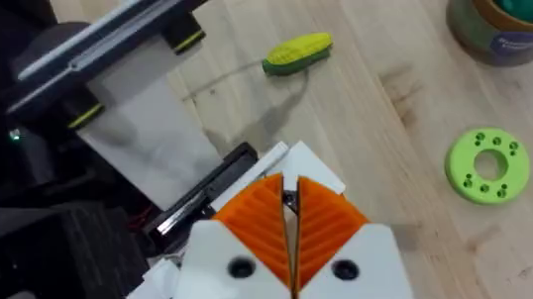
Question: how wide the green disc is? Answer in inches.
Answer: 3.6in

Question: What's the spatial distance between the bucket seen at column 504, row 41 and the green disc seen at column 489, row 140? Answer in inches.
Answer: 4.2in

